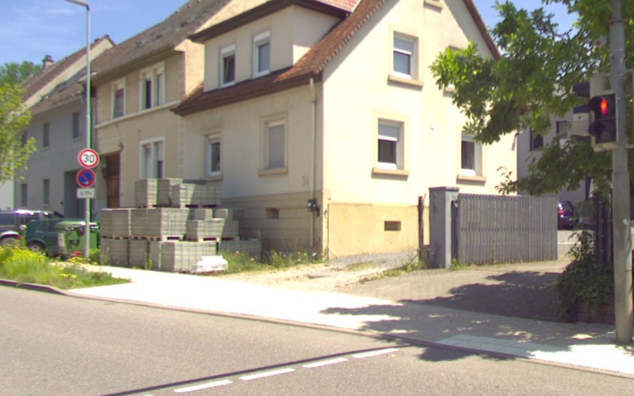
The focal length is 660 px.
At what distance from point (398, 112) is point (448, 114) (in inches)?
85.6

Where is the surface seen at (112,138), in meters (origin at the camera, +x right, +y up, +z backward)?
(-8.47, 2.45, -29.88)

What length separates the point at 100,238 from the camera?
867 inches

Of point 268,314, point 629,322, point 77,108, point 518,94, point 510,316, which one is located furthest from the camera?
point 77,108

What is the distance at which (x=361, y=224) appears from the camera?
61.5 feet

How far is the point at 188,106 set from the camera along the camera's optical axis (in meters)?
23.8

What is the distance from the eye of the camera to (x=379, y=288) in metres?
13.2

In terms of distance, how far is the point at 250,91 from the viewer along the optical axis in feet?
66.3

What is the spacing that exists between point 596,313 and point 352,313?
12.5ft

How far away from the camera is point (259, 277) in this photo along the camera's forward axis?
1618 centimetres

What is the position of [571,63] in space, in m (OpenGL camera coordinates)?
(3.36, 1.75, -8.34)

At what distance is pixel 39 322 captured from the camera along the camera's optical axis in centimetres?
1068

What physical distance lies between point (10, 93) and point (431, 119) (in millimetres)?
12358

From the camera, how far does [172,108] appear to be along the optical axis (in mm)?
25317

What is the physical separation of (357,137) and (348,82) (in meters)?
1.52

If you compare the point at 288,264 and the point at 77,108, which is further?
the point at 77,108

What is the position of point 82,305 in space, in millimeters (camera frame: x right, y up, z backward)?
(-4144, -1899, -12749)

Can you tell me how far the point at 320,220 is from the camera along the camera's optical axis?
1820 centimetres

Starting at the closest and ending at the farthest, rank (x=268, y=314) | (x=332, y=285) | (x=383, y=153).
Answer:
(x=268, y=314) < (x=332, y=285) < (x=383, y=153)

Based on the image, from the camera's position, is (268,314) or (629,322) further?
(268,314)

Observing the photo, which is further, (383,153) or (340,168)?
(383,153)

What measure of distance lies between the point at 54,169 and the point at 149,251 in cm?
1759

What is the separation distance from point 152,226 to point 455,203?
29.1 feet
